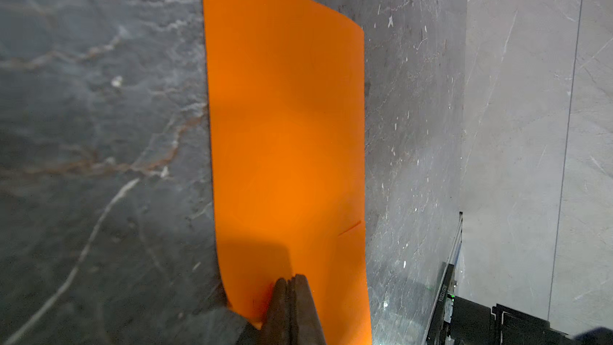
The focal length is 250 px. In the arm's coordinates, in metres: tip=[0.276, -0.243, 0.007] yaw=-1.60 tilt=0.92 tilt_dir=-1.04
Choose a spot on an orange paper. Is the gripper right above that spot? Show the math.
Orange paper: pixel (284, 50)
Where the gripper would land: (279, 290)
Offset right in the image ≈ -0.002 m
Offset up in the image ≈ 0.087 m
Image right, in the arm's axes = (cos(yaw), sin(yaw)) = (cos(-1.60), sin(-1.60)) = (-0.029, -1.000)
Image up, in the arm's axes = (-sin(yaw), cos(yaw)) = (1.000, -0.029)
Move = offset right · image right + offset up · image up = -0.002 · (-0.029, -1.000) + 0.087 · (1.000, -0.029) = (0.087, -0.001) m
Target = tip + move = (0.276, -0.243) + (0.087, -0.001) = (0.363, -0.244) m
Length of the move = √(0.087² + (-0.001)²) = 0.087 m
Lined up (within 0.02 m)? 0.087 ≥ 0.02, so no
